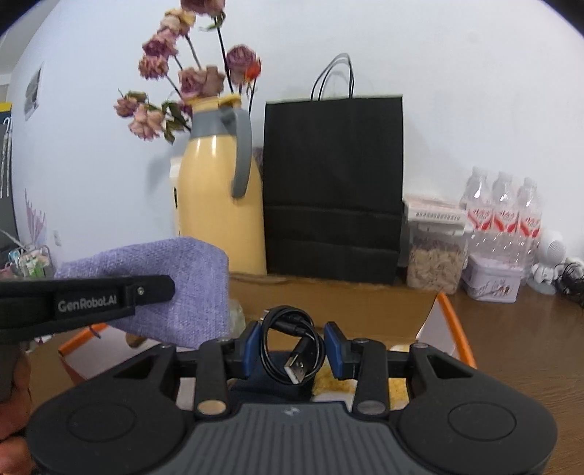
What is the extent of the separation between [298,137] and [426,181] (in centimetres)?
27.2

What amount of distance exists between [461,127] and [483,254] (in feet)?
0.85

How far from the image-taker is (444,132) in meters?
0.44

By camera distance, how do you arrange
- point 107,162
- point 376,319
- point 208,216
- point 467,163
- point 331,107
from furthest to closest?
point 107,162, point 467,163, point 331,107, point 208,216, point 376,319

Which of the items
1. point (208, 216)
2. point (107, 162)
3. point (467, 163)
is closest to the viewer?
point (208, 216)

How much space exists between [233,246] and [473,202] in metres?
0.45

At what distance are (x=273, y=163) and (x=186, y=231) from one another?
0.668ft

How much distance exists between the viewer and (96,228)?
896mm

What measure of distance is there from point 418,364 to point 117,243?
1.07m

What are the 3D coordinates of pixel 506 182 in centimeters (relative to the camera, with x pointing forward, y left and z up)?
(40.0, -42.7, 16.3)

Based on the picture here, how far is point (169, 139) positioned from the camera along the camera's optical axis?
459mm

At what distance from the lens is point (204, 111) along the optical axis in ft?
1.14

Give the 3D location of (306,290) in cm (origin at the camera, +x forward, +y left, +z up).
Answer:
(32.4, -1.5, -3.2)

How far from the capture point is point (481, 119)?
39.7cm

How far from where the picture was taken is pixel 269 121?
454mm

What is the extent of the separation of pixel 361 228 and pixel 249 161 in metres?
0.22

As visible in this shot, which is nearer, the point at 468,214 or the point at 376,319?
the point at 376,319

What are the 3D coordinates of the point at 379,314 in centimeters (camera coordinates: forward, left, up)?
(30.6, -10.2, -6.0)

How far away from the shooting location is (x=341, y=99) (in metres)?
0.40

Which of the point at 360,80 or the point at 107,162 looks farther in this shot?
the point at 107,162

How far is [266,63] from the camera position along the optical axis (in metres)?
0.50

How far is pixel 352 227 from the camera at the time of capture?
45.7cm

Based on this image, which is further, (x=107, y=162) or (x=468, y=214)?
(x=107, y=162)
